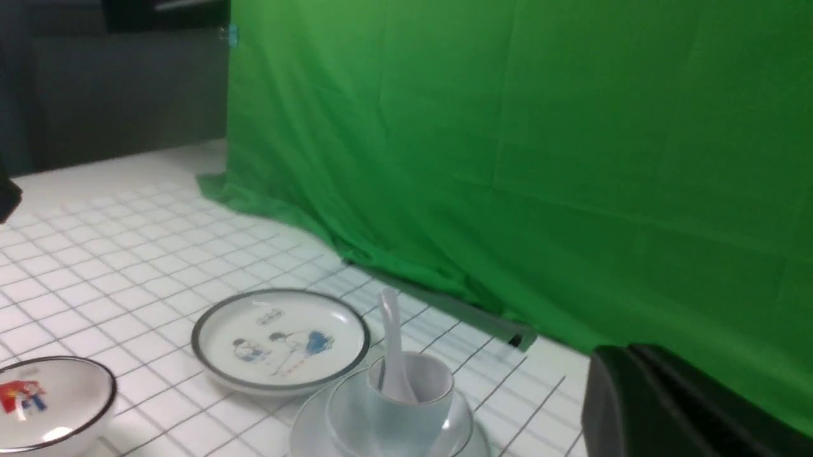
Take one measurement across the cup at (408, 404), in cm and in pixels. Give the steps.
Actual size ≈ 7.0 cm
Edges: (366, 404), (451, 404)
Size in pixels = 451 - 366 = 85 px
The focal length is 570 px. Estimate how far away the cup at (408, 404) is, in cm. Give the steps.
Distance from the camera = focal length · actual size / size in pixels = 570 · 7.0 / 85 = 46.9 cm
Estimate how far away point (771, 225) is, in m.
0.564
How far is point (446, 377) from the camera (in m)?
0.494
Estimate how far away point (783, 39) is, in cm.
52.4
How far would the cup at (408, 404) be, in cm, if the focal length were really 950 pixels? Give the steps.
Distance from the camera = focal length · actual size / size in pixels = 950 · 7.0 / 85 = 78.2 cm
